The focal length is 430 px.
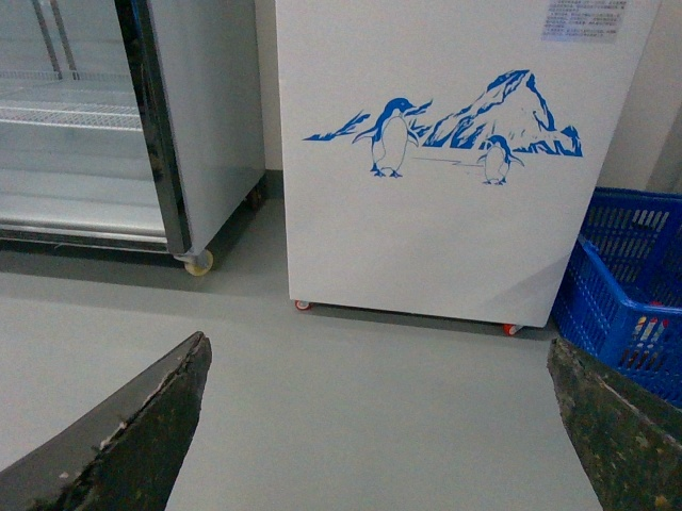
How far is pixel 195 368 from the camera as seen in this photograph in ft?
0.297

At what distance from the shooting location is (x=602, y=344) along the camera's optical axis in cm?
67.7

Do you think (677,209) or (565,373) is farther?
(677,209)

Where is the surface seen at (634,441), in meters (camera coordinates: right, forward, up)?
(0.052, 0.074, -0.032)

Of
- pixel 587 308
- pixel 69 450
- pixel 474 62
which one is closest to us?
pixel 69 450

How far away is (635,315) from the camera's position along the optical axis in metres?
0.615

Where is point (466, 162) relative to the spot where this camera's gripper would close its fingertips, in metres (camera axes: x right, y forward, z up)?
(0.182, 0.545, 0.173)

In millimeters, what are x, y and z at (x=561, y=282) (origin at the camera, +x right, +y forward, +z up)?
(415, 795, -40)

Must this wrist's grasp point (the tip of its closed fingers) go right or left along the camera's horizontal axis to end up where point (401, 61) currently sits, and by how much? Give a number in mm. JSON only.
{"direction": "right", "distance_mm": 76}

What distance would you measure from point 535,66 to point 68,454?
65.6 cm

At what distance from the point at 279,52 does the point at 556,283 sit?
0.588 m

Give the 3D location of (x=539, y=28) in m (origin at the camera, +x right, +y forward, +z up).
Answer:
(0.259, 0.548, 0.304)

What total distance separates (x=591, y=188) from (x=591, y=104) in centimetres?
12.4

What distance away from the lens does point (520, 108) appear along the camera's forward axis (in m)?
0.594

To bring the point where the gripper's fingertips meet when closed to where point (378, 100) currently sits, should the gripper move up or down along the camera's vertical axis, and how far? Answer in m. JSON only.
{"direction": "up", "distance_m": 0.257}

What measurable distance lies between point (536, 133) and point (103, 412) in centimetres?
65.9

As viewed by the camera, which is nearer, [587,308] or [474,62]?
[474,62]

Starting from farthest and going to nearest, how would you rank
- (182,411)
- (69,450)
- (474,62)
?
(474,62), (182,411), (69,450)

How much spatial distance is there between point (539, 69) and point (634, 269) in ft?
1.887

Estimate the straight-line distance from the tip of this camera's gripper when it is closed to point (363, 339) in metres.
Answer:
0.730

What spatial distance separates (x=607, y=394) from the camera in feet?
0.261

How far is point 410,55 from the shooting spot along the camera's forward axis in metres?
0.585

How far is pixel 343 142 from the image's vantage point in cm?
66.2

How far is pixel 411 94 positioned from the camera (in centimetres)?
60.9

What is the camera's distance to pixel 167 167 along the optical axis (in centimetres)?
73.9

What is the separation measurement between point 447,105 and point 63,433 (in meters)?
0.630

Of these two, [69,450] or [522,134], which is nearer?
[69,450]
